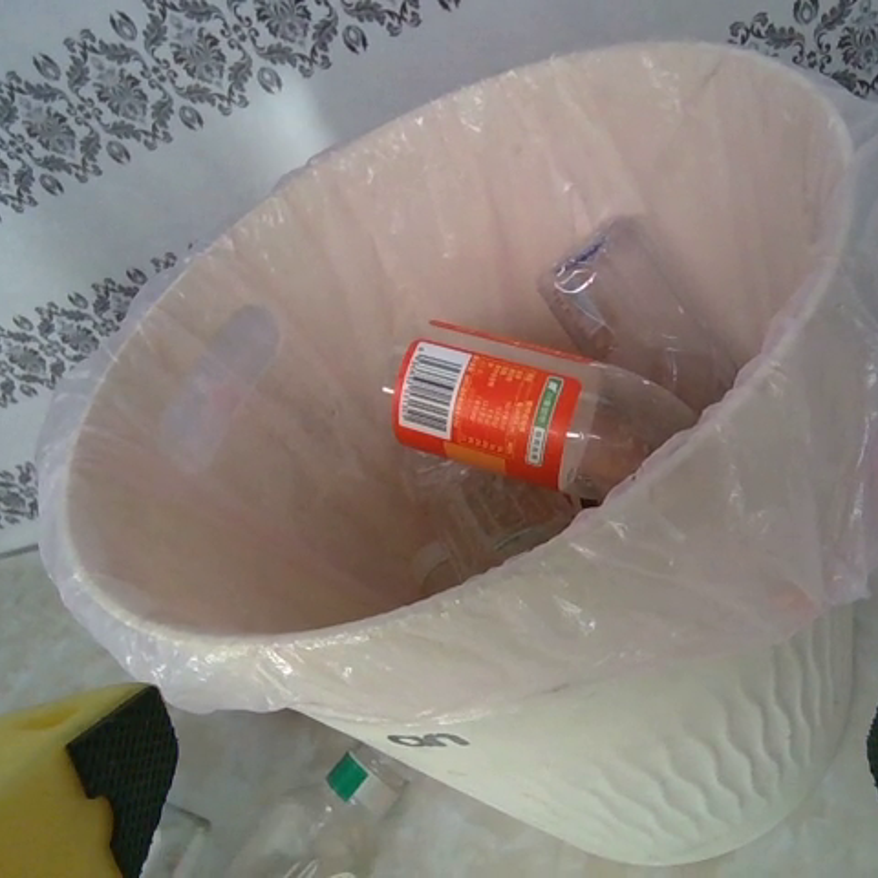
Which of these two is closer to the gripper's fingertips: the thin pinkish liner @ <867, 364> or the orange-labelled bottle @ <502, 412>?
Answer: The thin pinkish liner
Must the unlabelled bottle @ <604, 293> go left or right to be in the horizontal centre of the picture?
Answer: Left
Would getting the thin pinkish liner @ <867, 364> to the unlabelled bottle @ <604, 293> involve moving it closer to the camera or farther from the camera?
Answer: Farther
